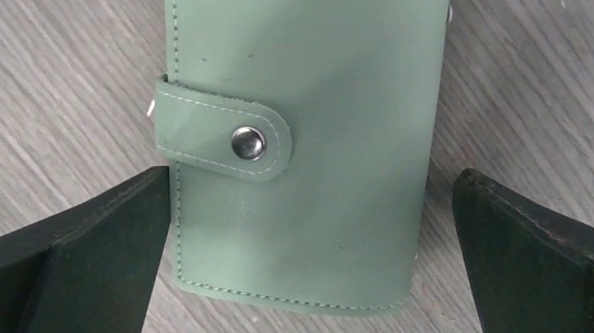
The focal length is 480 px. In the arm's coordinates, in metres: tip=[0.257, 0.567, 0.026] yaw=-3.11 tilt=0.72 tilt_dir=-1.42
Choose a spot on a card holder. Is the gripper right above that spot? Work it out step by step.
Card holder: at (297, 86)
Where the gripper would land: (309, 177)
Offset right in the image ≈ -0.001 m
Offset up in the image ≈ 0.030 m
Image right, in the arm's axes = (cos(yaw), sin(yaw)) = (cos(-3.11), sin(-3.11)) = (-1.000, -0.032)
Image up, in the arm's axes = (-sin(yaw), cos(yaw)) = (0.032, -1.000)
Move = offset right × image right + offset up × image up = -0.001 × (-1.000, -0.032) + 0.030 × (0.032, -1.000) = (0.002, -0.030) m
Target = tip + move = (0.257, 0.567) + (0.002, -0.030) = (0.259, 0.537) m
Length of the move = √(0.002² + (-0.030)²) = 0.030 m
Lined up (within 0.02 m)? 0.030 ≥ 0.02, so no
